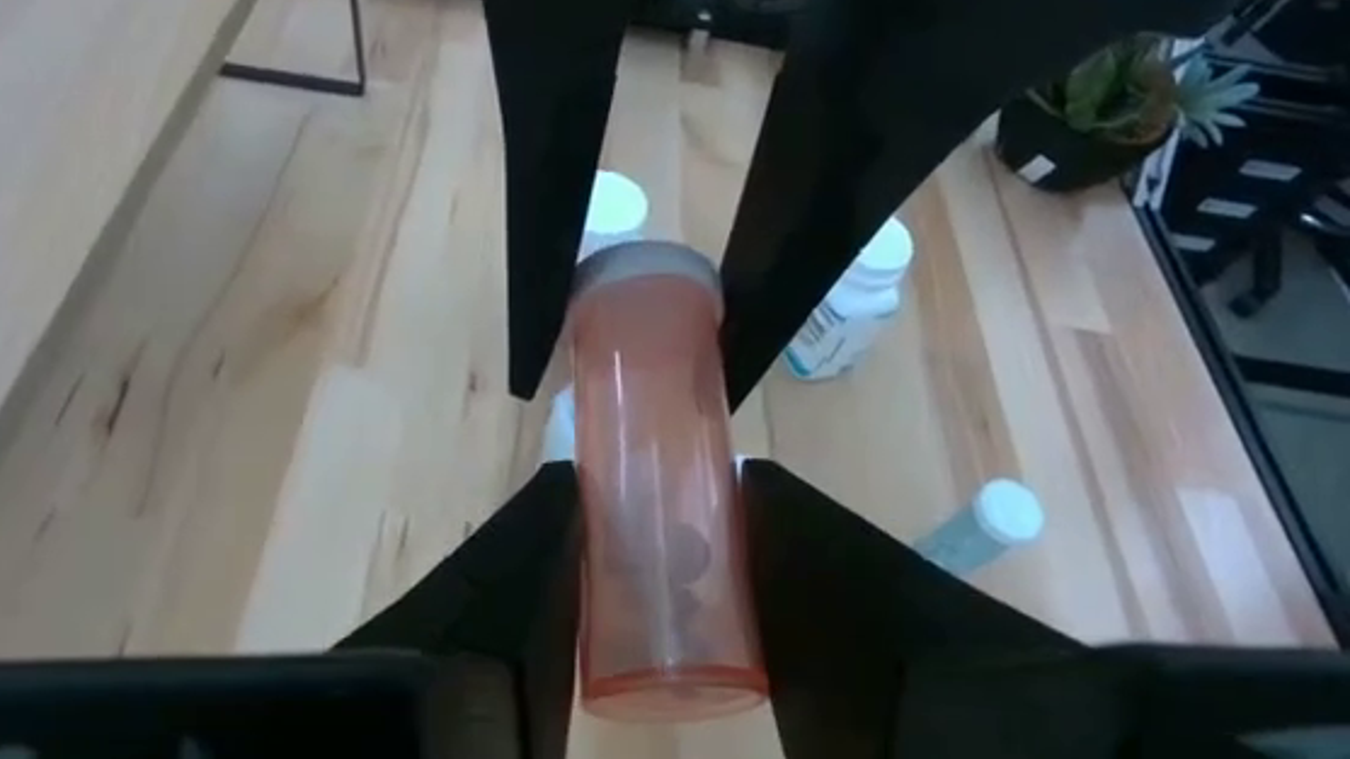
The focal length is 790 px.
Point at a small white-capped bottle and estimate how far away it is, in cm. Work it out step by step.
Position in the image: (861, 299)
Opposite edges: (802, 379), (910, 241)
Size in pixels = √((910 - 802)² + (379 - 241)²) = 175 px
Physical size ≈ 8.8 cm
Distance from the camera = focal length · physical size / size in pixels = 790 · 8.8 / 175 = 39.7 cm
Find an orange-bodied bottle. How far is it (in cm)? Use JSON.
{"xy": [667, 626], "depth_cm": 9.0}
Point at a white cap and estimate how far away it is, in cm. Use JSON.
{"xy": [1007, 512], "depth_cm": 31.2}
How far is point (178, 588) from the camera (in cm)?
30.9
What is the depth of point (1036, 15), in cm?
8.4
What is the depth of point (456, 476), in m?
0.35
